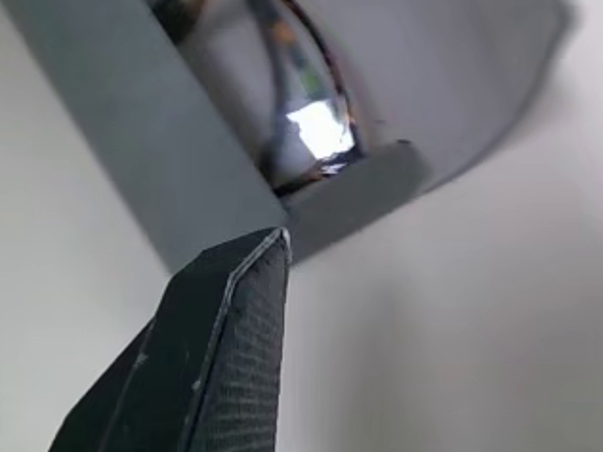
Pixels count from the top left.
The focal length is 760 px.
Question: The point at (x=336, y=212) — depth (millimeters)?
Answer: ~172 mm.

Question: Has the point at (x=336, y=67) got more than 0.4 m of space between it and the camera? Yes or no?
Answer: No.

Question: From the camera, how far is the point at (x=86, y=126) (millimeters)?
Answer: ~178 mm.

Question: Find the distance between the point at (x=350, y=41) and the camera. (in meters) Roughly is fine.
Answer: ~0.20 m.

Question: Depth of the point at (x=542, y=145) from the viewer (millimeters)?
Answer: ~193 mm.

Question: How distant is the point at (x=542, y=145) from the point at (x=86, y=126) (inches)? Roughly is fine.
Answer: ~4 in.

